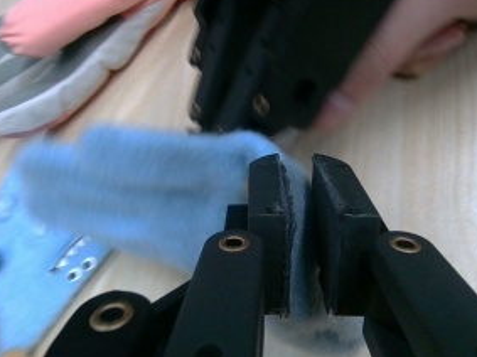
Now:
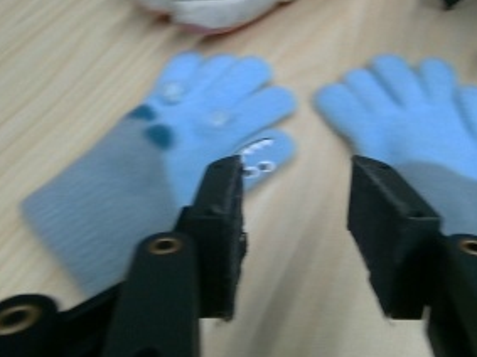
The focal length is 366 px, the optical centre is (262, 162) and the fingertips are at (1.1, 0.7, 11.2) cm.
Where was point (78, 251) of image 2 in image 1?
out of view
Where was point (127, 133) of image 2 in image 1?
out of view
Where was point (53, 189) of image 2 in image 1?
out of view
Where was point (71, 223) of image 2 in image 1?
out of view
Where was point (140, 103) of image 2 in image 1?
out of view
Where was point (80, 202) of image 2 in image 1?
out of view
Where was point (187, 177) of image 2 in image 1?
[16, 298]
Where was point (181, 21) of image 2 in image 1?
out of view
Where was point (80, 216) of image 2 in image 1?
out of view
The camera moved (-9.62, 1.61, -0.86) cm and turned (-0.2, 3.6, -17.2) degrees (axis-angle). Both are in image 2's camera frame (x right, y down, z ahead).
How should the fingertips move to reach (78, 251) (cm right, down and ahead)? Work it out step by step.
Match in image 1: out of view, so can't triangulate
Depth ≈ 13.2 cm
Right of the camera = (x − centre x) × depth / focal length = (78 − 262) × 13.2 / 366 = -6.6 cm
Down from the camera = (y − centre y) × depth / focal length = (251 − 162) × 13.2 / 366 = 3.2 cm
From the fingertips = (right, down, depth) − fingertips = (-6.6, 3.2, 13.2) − (1.1, 0.7, 11.2) = (-7.7, 2.5, 2.0) cm
Between the fingers? no
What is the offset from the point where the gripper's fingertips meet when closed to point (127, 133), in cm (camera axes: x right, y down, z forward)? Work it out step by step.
Match in image 1: out of view, so can't triangulate
Depth ≈ 16.0 cm
Right of the camera = (x − centre x) × depth / focal length = (127 − 262) × 16.0 / 366 = -5.9 cm
Down from the camera = (y − centre y) × depth / focal length = (133 − 162) × 16.0 / 366 = -1.3 cm
From the fingertips = (right, down, depth) − fingertips = (-5.9, -1.3, 16.0) − (1.1, 0.7, 11.2) = (-7.0, -2.0, 4.8) cm
Between the fingers? no
